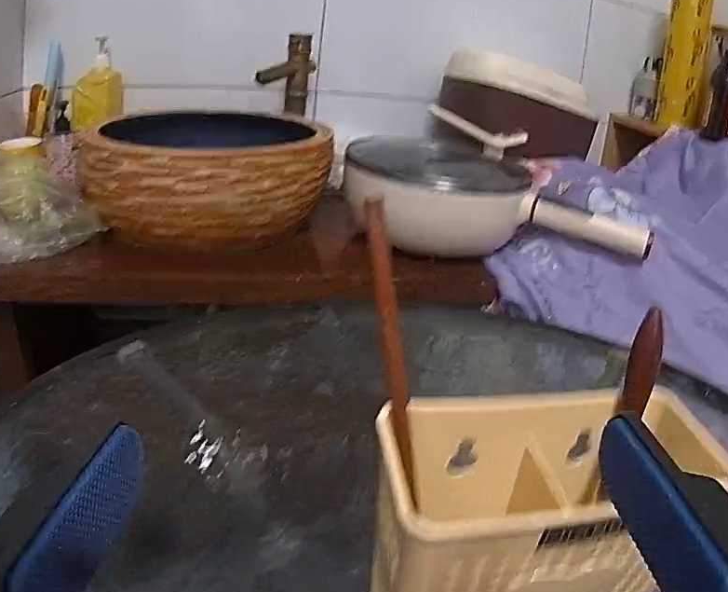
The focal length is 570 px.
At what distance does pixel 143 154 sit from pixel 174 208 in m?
0.08

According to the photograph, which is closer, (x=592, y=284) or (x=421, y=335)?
(x=421, y=335)

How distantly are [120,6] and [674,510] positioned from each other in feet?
3.69

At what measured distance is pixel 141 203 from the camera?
2.234ft

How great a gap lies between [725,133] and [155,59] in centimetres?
111.2

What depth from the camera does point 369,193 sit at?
2.519 ft

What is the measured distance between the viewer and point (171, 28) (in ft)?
3.10

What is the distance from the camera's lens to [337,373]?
53.6 centimetres

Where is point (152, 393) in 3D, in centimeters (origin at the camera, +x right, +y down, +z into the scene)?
(-18.3, 8.7, 46.8)

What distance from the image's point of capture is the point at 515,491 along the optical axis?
25.3cm

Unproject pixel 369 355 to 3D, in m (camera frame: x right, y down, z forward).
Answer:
(0.005, 0.059, 0.569)

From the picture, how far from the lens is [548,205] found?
770 millimetres

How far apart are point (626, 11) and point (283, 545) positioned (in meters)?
1.31

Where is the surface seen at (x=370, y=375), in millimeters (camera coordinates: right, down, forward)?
(6, 75, 538)

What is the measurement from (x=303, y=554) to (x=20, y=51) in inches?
40.59

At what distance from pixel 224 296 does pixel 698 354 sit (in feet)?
2.05

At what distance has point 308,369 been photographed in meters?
0.54

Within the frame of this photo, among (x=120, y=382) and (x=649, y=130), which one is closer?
(x=120, y=382)

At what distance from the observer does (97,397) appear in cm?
45.3

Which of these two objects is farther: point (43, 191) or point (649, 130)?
point (649, 130)

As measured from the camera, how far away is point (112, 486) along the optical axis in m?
0.10

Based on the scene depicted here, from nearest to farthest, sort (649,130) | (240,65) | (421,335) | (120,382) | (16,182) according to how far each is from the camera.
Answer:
1. (120,382)
2. (421,335)
3. (16,182)
4. (240,65)
5. (649,130)

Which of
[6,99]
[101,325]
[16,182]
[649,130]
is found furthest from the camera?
[649,130]
